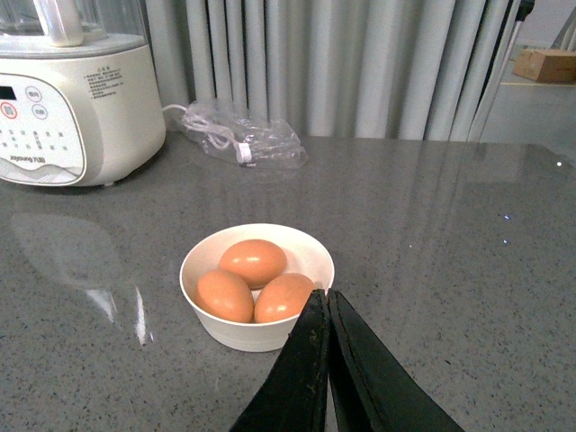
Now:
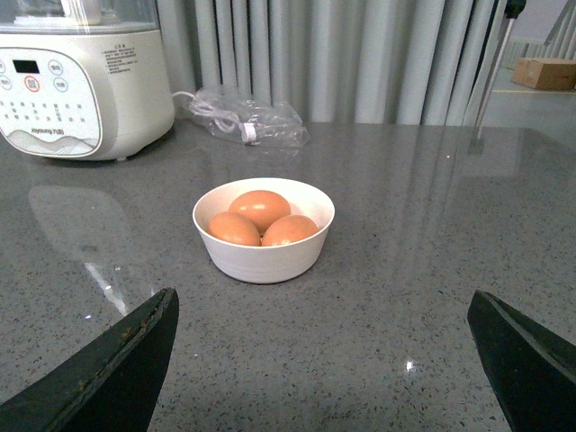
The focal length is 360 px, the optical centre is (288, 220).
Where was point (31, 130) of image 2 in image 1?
[10, 157]
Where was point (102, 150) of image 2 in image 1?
[86, 178]
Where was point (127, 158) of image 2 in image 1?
[114, 183]
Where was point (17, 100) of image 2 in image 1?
out of view
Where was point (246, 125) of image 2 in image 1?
[241, 146]
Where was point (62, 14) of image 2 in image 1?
[41, 32]
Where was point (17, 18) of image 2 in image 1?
out of view
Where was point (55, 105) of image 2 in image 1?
[34, 133]
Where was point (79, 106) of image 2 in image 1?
[60, 134]
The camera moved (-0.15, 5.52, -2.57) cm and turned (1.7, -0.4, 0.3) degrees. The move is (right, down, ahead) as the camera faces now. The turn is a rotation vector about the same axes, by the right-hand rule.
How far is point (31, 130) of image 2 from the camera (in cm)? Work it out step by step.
Match in image 1: (10, 157)
Lens distortion: small
Without the rotation = (10, 157) rotated by (-1.7, 0.4, -0.3) degrees = (15, 170)
Parallax in y = 170 - 130 = 40 px
Pixels from centre = 170 - 220 = -50 px
Depth = (focal length * move down - pixels from centre * move ahead) / parallax = (360 * 5.52 - (-50) * (-2.57)) / 40 = (1987.2 - 128.5) / 40 = 1858.7 / 40 = 46.5 cm
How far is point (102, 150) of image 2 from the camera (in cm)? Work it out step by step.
Match in image 1: (86, 178)
Lens distortion: small
Without the rotation = (86, 178) rotated by (-1.7, 0.4, -0.3) degrees = (90, 190)
Parallax in y = 190 - 150 = 40 px
Pixels from centre = 190 - 220 = -30 px
Depth = (focal length * move down - pixels from centre * move ahead) / parallax = (360 * 5.52 - (-30) * (-2.57)) / 40 = (1987.2 - 77.1) / 40 = 1910.1 / 40 = 47.8 cm
